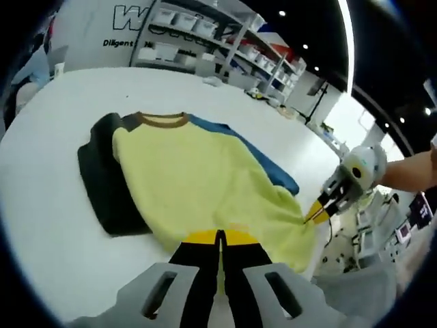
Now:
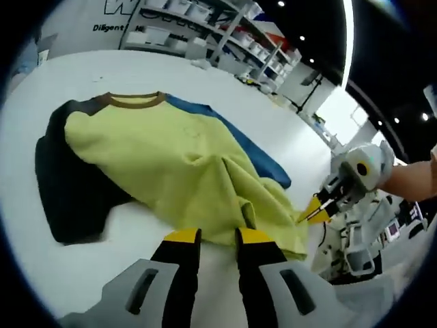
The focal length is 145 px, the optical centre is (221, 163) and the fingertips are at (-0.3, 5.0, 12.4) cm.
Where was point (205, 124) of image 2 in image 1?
[225, 141]
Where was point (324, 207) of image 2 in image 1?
[325, 208]
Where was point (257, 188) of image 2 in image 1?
[270, 197]
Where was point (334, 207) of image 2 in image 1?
[334, 207]
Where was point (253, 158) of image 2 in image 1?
[267, 170]
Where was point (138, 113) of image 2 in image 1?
[168, 131]
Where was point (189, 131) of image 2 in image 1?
[212, 149]
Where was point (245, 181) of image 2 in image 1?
[261, 191]
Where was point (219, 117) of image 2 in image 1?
[236, 135]
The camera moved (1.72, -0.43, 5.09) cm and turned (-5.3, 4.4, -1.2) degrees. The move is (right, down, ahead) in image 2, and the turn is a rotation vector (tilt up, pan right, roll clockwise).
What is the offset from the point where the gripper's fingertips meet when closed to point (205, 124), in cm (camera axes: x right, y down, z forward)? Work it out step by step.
Match in image 1: (225, 141)
Lens distortion: small
Corrected for the turn = (225, 141) rotated by (5.3, -4.4, 1.2) degrees = (214, 127)
Parallax in x = 214 - 205 = 9 px, too small to triangulate
Depth ≈ 26.7 cm
Right of the camera ≈ -3.1 cm
Down from the camera ≈ -7.5 cm
Offset = (right, down, depth) - fingertips = (-3.1, -7.5, 26.7) - (-0.3, 5.0, 12.4) = (-2.8, -12.5, 14.3) cm
Between the fingers? no
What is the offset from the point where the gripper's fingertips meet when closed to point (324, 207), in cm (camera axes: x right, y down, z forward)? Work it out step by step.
Match in image 1: (325, 208)
Lens distortion: too large to triangulate
Depth ≈ 18.8 cm
Right of the camera ≈ 17.1 cm
Down from the camera ≈ 7.2 cm
Offset = (right, down, depth) - fingertips = (17.1, 7.2, 18.8) - (-0.3, 5.0, 12.4) = (17.4, 2.2, 6.4) cm
Between the fingers? no
